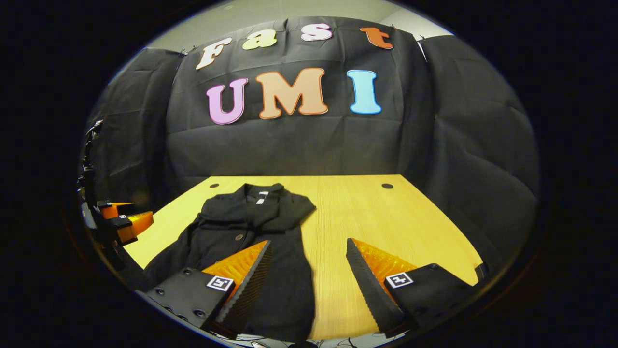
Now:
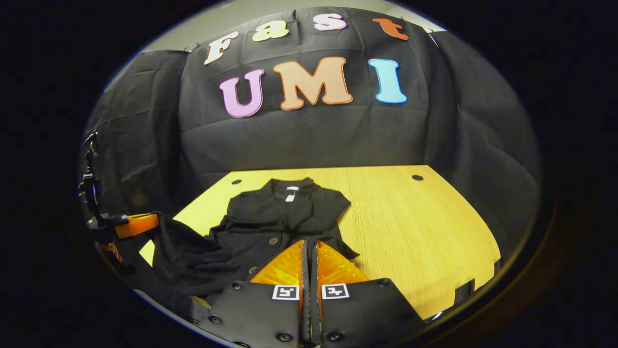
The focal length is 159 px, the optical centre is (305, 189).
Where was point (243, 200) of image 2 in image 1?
[217, 201]
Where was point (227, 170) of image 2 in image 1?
[206, 175]
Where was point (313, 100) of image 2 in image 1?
[290, 111]
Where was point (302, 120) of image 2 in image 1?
[279, 129]
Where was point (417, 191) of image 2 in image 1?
[385, 199]
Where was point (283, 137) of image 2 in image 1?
[260, 144]
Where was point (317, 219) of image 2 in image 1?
[281, 219]
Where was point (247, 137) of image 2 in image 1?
[227, 143]
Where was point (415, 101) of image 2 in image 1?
[389, 112]
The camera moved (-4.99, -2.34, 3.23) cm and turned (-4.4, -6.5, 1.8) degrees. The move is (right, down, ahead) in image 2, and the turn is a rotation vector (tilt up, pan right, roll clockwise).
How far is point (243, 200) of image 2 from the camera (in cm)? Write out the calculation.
Match in image 1: (217, 201)
Lens distortion: too large to triangulate
Estimated depth: about 56.2 cm
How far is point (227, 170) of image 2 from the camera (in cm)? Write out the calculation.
Match in image 1: (206, 175)
Lens distortion: too large to triangulate
Estimated depth: about 95.2 cm
